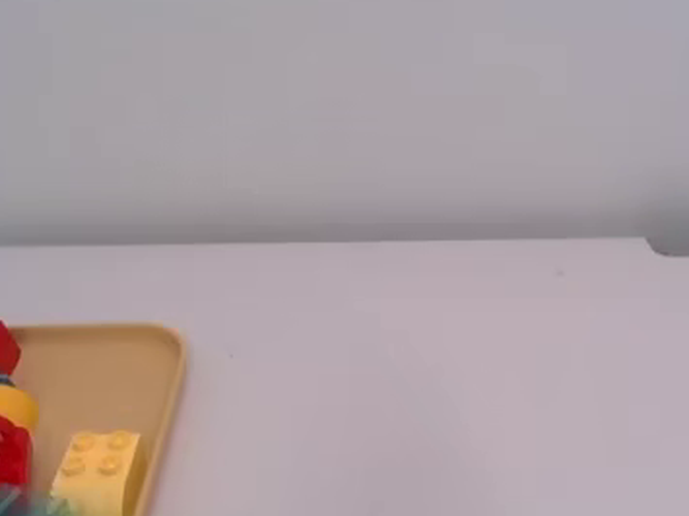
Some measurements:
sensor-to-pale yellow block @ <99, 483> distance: 332 millimeters
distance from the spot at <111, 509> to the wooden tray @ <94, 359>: 136 millimeters
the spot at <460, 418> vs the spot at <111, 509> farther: The spot at <460, 418>
